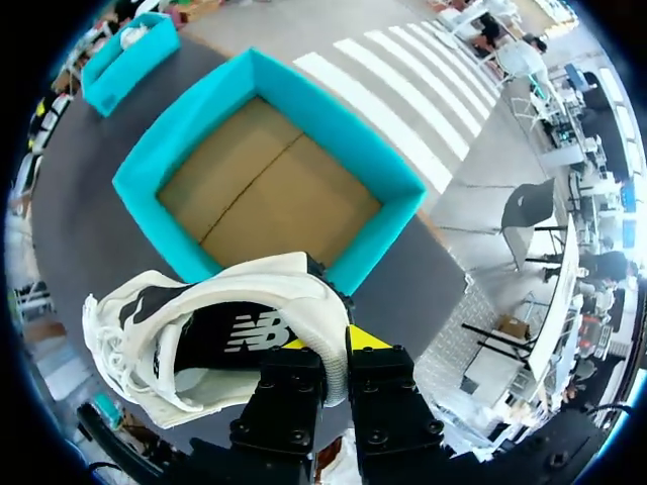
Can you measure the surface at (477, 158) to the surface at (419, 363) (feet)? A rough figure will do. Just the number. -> 6
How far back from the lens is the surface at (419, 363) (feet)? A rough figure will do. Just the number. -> 4
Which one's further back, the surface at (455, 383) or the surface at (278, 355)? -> surface at (455, 383)
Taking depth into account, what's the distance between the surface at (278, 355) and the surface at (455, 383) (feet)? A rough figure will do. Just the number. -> 7
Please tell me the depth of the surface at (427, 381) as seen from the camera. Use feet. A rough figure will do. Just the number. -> 5
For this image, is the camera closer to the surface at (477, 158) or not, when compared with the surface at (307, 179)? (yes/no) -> No.
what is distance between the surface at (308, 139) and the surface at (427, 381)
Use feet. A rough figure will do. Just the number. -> 6
